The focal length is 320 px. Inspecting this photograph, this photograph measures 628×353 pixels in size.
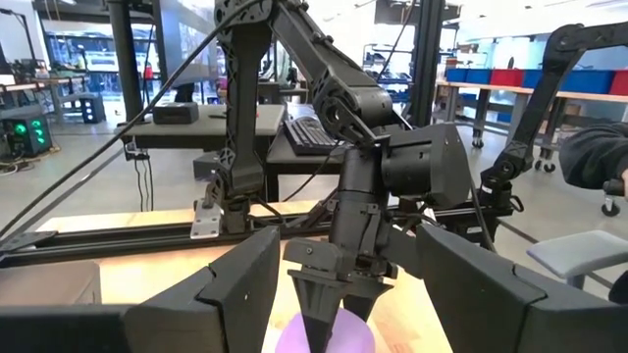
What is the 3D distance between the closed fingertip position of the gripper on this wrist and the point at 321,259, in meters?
0.155

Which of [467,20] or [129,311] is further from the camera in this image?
[467,20]

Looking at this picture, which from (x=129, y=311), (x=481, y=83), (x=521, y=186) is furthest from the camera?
(x=481, y=83)

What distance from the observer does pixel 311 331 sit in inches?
10.95

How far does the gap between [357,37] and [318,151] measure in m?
4.763

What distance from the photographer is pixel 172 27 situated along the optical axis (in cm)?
81.9

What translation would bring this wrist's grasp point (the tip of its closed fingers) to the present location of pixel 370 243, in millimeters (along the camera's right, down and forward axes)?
(41, 42, 195)

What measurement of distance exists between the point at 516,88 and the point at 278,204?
345.9 cm

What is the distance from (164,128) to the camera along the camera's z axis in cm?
90.8

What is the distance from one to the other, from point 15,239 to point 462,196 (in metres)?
0.703

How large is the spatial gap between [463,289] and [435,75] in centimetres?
58.2

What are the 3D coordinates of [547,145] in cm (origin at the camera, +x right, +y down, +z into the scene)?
(257.3, -38.1, 351.3)

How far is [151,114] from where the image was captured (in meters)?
0.970

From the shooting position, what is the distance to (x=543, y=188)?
318.0 centimetres

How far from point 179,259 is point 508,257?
2.168m

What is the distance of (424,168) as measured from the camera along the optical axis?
0.902 feet

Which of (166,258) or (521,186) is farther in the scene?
(521,186)

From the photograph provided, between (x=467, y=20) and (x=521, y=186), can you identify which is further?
(x=467, y=20)

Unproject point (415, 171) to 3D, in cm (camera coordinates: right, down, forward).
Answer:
(8.8, -0.8, 28.2)

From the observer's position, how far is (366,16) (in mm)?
5008

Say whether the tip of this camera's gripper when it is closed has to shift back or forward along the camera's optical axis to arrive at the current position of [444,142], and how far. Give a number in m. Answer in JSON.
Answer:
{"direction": "forward", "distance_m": 0.159}

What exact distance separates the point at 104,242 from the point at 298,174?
19.94 inches

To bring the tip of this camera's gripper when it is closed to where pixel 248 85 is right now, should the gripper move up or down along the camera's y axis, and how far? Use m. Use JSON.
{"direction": "up", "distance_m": 0.169}

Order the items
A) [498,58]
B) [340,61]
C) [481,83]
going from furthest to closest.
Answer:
[498,58], [481,83], [340,61]

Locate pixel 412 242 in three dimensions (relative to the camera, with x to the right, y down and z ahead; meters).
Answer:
(0.091, 0.060, 0.300)

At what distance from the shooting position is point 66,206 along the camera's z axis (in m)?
2.586

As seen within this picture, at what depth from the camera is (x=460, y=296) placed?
0.079 m
